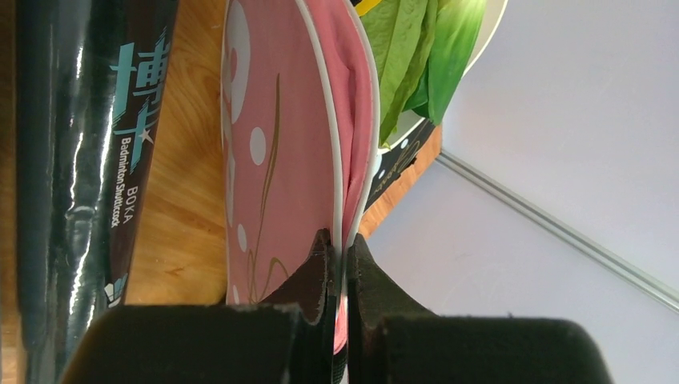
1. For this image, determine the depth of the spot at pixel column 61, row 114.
Looks like 16.5 cm.
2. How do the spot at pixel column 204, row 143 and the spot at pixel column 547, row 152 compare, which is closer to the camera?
The spot at pixel column 204, row 143, by the look of it.
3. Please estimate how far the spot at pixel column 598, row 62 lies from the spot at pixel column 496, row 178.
Best guess: 46.1 cm.
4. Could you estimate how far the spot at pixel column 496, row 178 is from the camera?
Approximately 87.5 cm.
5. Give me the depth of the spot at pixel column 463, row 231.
Its depth is about 89.3 cm.
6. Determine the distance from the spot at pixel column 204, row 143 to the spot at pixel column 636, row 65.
49.8 cm or so.
